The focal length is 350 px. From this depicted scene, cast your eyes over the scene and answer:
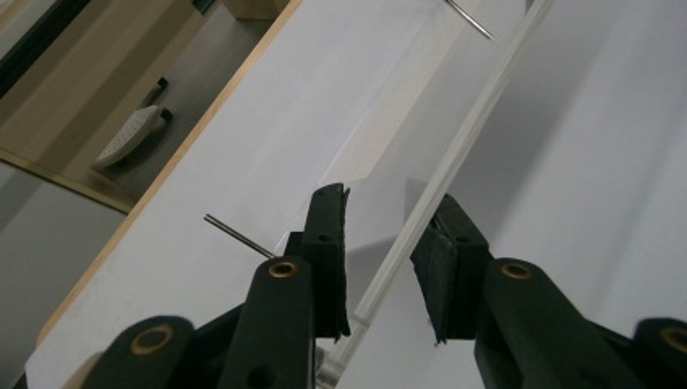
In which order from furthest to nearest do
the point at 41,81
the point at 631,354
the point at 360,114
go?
the point at 41,81 > the point at 360,114 > the point at 631,354

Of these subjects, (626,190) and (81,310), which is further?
(81,310)

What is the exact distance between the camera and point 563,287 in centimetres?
20.4

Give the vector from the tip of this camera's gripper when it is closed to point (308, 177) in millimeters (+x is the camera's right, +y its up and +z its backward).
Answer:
(-42, 22, -221)

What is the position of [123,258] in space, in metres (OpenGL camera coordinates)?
(-0.254, -0.076, -0.406)

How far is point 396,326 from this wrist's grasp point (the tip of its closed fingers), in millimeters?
150

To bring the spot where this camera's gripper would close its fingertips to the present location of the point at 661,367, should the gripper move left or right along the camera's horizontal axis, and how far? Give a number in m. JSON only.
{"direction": "right", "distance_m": 0.040}

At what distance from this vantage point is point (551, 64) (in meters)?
0.275

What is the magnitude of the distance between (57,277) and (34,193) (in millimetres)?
311

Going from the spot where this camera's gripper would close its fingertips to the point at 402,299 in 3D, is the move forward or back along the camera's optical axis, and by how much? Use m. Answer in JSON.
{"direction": "forward", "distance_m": 0.129}

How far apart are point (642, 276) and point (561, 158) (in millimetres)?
86

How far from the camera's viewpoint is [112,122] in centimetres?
126.2

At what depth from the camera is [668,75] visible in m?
0.233

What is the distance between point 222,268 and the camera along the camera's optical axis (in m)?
0.329

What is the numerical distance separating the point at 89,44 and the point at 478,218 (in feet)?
4.490

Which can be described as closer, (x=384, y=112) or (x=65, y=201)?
(x=384, y=112)

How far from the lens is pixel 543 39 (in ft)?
0.947

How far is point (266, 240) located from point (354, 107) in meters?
0.155

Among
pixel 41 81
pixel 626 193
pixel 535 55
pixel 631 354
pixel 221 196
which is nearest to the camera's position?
pixel 631 354

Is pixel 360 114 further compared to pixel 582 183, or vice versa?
pixel 360 114

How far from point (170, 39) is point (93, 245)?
0.819 metres

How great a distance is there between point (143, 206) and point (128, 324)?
0.552 feet

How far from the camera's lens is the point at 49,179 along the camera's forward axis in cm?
114.8

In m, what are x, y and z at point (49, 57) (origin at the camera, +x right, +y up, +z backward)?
(-0.897, 0.417, -1.066)

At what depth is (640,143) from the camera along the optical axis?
0.726 feet

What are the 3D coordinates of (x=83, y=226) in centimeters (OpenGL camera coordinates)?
(-93.0, -11.7, -125.1)

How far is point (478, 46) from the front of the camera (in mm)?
314
